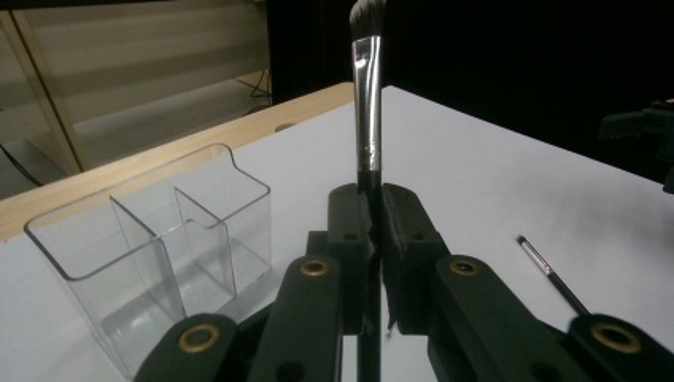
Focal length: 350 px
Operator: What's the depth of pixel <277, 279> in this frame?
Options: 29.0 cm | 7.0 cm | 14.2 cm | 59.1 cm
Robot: 29.0 cm
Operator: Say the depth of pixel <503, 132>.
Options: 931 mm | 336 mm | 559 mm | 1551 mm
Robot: 559 mm
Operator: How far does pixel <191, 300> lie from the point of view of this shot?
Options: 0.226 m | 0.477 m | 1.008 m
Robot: 0.226 m
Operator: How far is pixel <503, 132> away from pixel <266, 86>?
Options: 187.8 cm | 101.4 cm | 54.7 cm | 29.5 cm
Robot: 187.8 cm
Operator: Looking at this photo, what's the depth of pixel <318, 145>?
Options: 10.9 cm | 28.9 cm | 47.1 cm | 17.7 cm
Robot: 47.1 cm
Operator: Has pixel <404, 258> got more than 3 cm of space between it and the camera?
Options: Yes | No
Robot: Yes
